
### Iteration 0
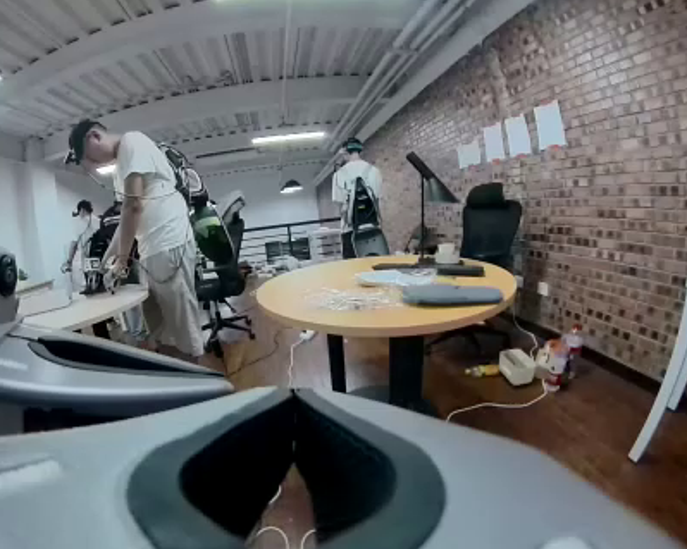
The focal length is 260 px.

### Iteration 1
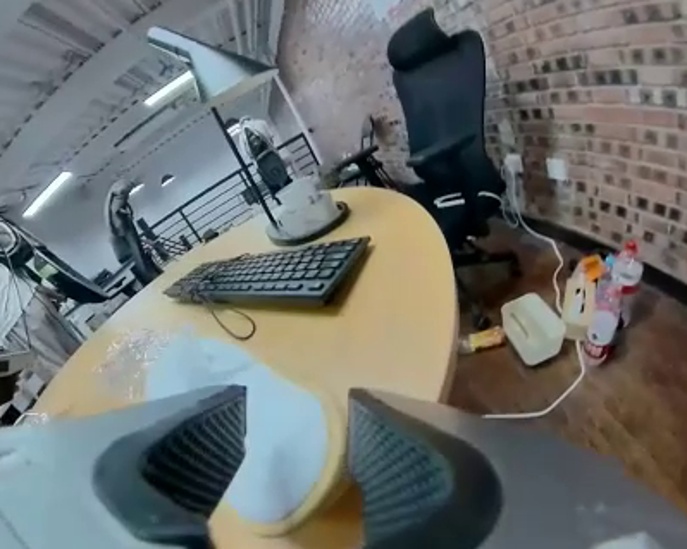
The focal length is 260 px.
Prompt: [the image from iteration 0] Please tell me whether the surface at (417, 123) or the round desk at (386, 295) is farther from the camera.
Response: the surface at (417, 123)

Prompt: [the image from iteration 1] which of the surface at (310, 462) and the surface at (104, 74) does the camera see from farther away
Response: the surface at (104, 74)

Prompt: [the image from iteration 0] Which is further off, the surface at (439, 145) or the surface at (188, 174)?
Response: the surface at (439, 145)

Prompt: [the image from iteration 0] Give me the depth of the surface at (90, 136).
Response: approximately 0.85m

